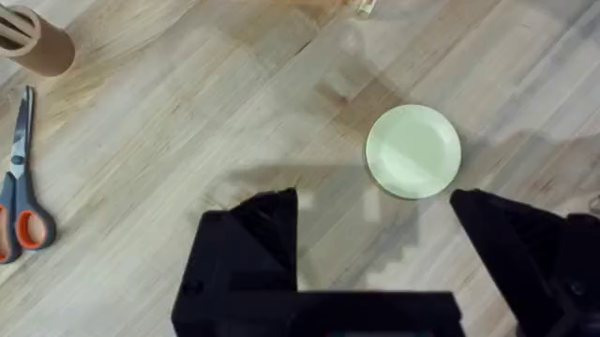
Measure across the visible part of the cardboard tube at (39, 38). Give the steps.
Actual span ~ 5.5 cm
Endpoints: (26, 66), (47, 22)
Span in pixels = sqrt((47 - 26)**2 + (66 - 22)**2) = 49 px
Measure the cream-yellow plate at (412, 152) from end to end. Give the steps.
Actual span ~ 11.7 cm
Endpoints: (364, 151), (461, 151)
Span in pixels = 461 - 364 = 97 px
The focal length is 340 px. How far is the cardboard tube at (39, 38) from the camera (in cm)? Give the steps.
Distance = focal length * actual span / span in pixels = 340 * 5.5 / 49 = 38.2 cm
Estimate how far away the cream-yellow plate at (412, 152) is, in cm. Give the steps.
Distance = focal length * actual span / span in pixels = 340 * 11.7 / 97 = 41.0 cm
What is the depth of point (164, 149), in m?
0.41
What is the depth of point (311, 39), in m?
0.43
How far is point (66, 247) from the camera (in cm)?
40.2
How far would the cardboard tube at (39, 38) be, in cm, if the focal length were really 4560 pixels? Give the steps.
Distance = focal length * actual span / span in pixels = 4560 * 5.5 / 49 = 511.8 cm
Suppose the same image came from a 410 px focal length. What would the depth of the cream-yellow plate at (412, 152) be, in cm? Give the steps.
Distance = focal length * actual span / span in pixels = 410 * 11.7 / 97 = 49.5 cm
